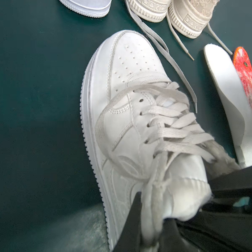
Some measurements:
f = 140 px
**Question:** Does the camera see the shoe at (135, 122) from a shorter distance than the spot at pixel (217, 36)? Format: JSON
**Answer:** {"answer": true}

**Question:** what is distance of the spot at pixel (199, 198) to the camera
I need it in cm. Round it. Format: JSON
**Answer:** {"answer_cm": 8}

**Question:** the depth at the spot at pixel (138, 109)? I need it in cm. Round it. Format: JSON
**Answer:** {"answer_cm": 12}

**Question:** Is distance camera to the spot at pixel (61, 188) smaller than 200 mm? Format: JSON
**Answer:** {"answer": true}

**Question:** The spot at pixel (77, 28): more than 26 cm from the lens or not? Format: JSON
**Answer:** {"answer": false}

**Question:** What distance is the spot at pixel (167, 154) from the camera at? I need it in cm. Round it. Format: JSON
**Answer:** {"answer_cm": 9}

